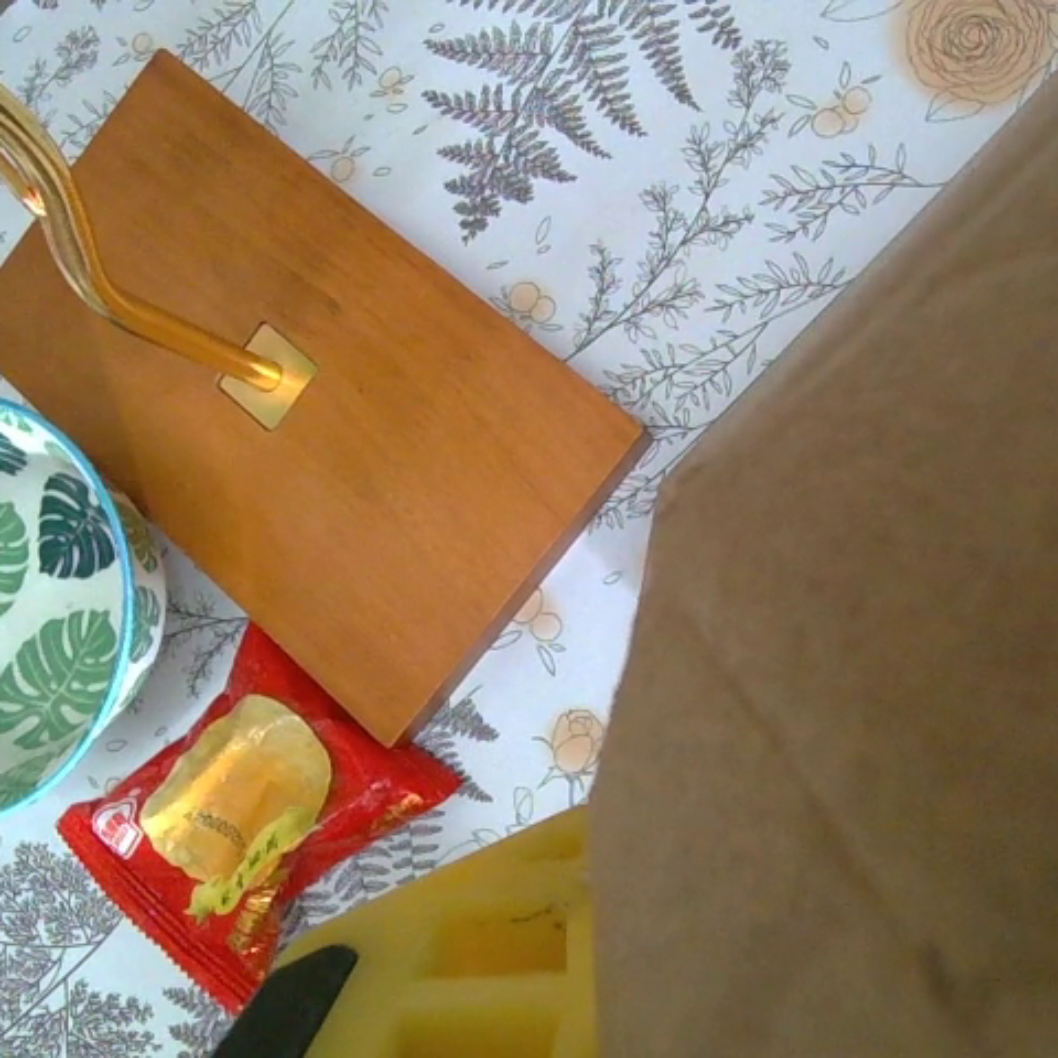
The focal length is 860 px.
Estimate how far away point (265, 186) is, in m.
0.27
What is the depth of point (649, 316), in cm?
26.2
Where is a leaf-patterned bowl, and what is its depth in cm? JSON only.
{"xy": [27, 563], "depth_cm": 28.5}
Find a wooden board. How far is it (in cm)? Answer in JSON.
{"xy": [380, 530], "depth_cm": 25.5}
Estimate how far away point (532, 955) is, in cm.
7.1
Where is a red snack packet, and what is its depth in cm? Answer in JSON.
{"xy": [278, 787], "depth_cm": 25.1}
